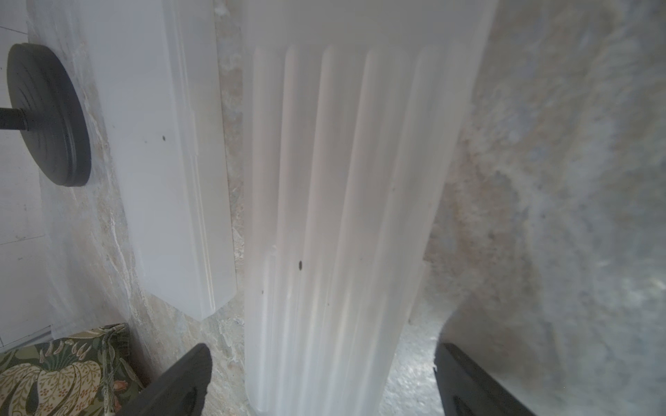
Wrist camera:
On which side of the gripper's jaws does the smooth translucent case near (154, 144) appear in the photo, left or right? Answer: Left
moving the gripper 20 mm forward: do the fingertips end up short of the ribbed translucent pencil case near (341, 180)? Answer: Yes
Taking the smooth translucent case near (154, 144) as the fixed target, in which direction, right or left, must the ribbed translucent pencil case near (341, 180) travel within the frame? Answer: Left
